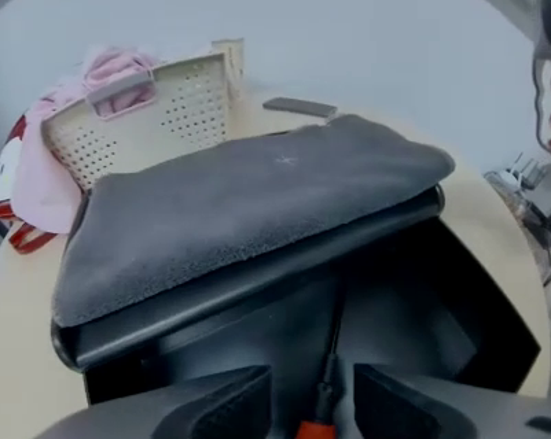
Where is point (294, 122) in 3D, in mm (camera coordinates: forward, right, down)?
(417, 35, -199)

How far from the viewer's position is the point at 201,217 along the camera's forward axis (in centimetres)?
9.8

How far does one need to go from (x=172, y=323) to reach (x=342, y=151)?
139 millimetres

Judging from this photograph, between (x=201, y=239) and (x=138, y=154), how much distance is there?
0.237 metres

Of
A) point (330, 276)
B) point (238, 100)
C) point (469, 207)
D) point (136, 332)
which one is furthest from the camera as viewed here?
point (238, 100)

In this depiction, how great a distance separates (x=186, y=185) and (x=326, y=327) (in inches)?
4.97

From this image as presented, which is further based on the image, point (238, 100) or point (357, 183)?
point (238, 100)

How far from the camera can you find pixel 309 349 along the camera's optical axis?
11.4cm

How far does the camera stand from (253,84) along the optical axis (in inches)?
25.07

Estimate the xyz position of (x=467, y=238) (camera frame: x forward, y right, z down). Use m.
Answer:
(0.177, 0.218, 0.012)

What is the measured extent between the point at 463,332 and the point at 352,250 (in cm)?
12.3

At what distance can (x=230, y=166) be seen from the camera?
0.439 feet

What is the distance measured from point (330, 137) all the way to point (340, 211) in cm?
8.4

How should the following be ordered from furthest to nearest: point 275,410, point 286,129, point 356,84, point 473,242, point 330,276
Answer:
point 356,84 → point 286,129 → point 473,242 → point 330,276 → point 275,410

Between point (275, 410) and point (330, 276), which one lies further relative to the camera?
point (330, 276)

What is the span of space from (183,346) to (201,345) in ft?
0.043

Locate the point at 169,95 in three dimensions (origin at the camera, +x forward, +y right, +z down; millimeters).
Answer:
(224, -124, -146)

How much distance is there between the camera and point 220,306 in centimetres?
8.3

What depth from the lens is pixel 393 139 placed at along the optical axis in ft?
0.473

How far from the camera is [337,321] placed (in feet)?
0.410

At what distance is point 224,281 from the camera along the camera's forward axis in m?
0.086

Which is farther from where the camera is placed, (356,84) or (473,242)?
(356,84)

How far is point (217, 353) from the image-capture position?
0.118m
